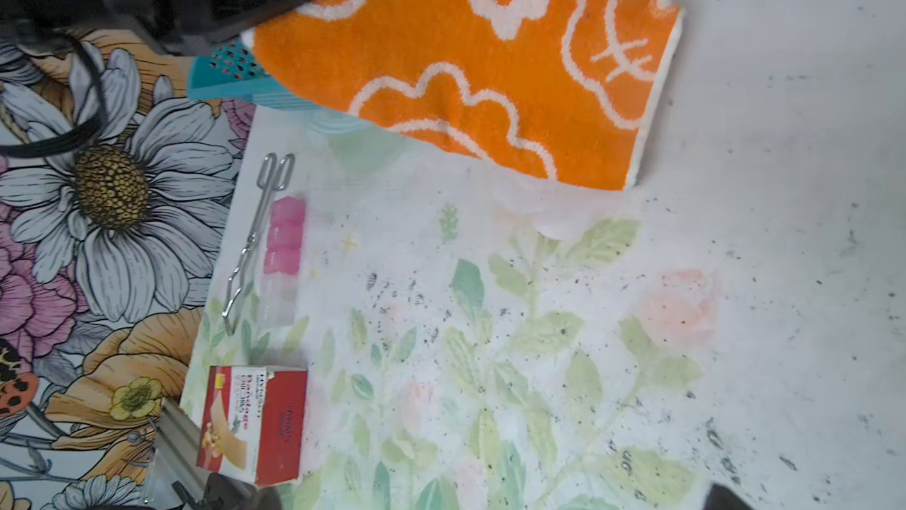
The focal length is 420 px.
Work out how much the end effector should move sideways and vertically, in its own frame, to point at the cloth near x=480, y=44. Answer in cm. In gripper coordinates, pointing the fingers straight at the cloth near x=480, y=44 calls for a shift of 0.4 centimeters to the left and 8.5 centimeters up.
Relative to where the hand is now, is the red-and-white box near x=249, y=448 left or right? left
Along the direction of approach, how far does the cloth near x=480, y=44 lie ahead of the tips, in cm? Estimated 20.5 centimeters.
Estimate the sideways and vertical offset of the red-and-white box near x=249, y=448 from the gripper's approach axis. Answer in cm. Go 23.6 centimeters to the left and 24.9 centimeters down.
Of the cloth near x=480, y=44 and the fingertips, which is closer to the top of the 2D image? The cloth near x=480, y=44 is nearer the top of the 2D image than the fingertips.
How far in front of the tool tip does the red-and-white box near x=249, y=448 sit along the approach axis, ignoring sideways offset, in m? Approx. 0.238 meters.
